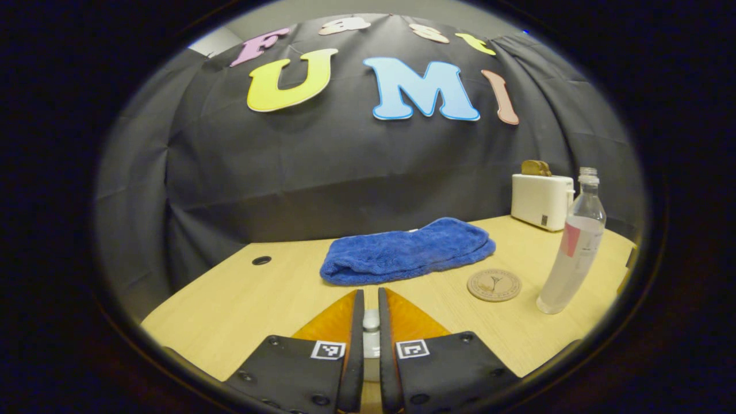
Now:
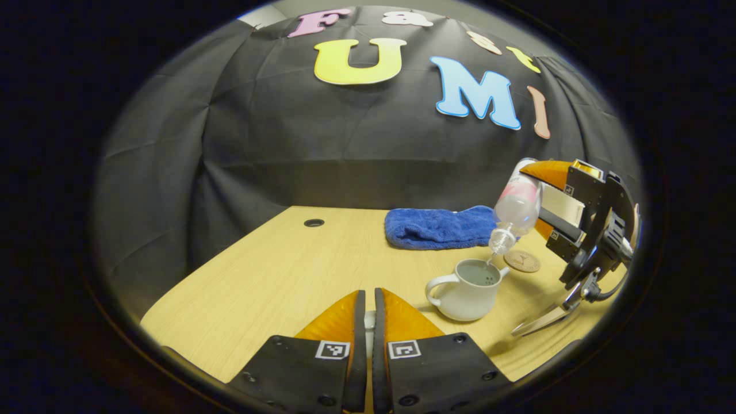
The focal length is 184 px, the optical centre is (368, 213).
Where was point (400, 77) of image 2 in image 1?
[332, 89]
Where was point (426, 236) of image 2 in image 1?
[361, 270]
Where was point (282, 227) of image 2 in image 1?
[232, 267]
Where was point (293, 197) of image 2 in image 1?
[250, 234]
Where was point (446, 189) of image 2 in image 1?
[402, 205]
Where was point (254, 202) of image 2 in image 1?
[216, 241]
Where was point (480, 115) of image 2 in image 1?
[428, 112]
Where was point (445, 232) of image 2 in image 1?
[387, 261]
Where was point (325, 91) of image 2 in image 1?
[257, 121]
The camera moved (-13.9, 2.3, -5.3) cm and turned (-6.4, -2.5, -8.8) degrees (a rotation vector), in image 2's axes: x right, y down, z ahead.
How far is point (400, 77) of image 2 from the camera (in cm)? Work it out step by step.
Match in image 1: (332, 89)
Lens distortion: too large to triangulate
Depth by eye ≈ 46.5 cm
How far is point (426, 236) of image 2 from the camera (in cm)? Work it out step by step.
Match in image 1: (361, 270)
Lens distortion: too large to triangulate
Depth by eye ≈ 38.6 cm
